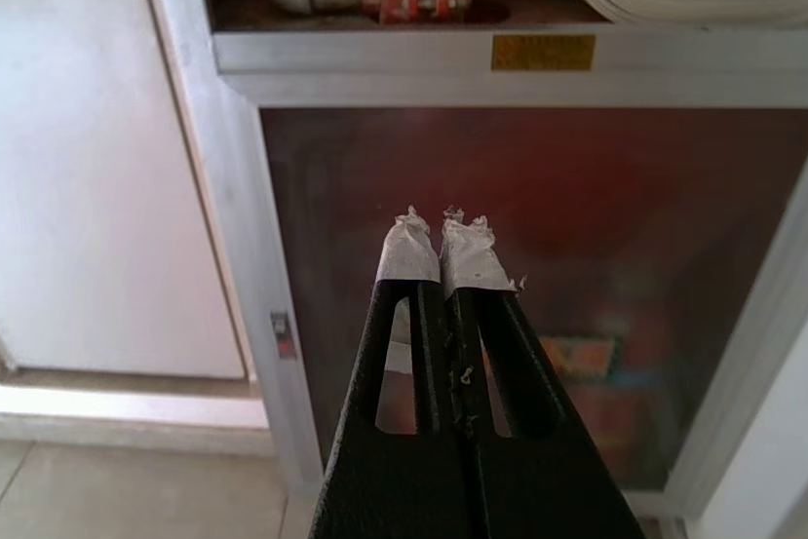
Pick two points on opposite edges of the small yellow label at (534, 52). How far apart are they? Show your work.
True size ≈ 9.3 cm
Endpoints: (492, 52), (594, 52)
Size in the image = 594 − 492 = 102 px
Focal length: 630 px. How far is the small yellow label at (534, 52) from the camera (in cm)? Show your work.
Depth = focal length × true size / size in the image = 630 × 9.3 / 102 = 57.4 cm
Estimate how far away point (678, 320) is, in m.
0.78
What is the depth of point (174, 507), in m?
1.29
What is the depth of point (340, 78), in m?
0.62
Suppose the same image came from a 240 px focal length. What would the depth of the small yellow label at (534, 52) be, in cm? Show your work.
Depth = focal length × true size / size in the image = 240 × 9.3 / 102 = 21.9 cm
